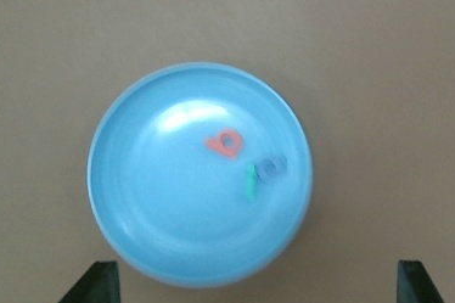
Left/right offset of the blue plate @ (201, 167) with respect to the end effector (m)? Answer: 0.073 meters to the left
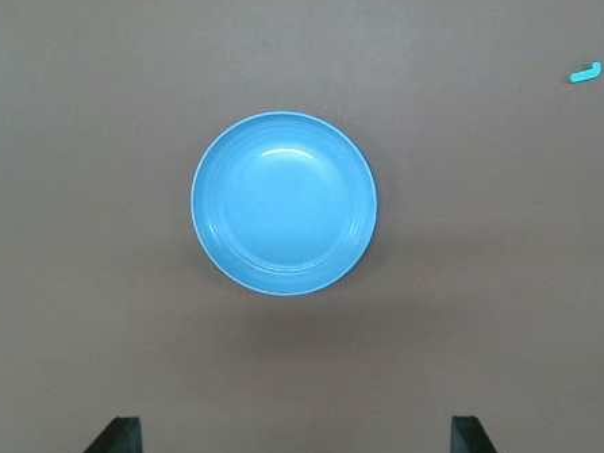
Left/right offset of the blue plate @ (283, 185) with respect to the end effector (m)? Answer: 0.043 meters to the left
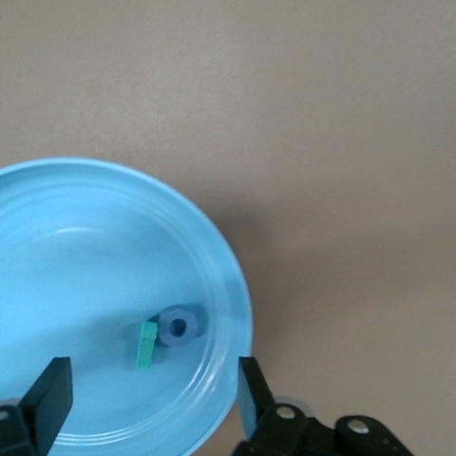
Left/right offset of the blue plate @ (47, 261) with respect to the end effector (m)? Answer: 0.066 meters to the left
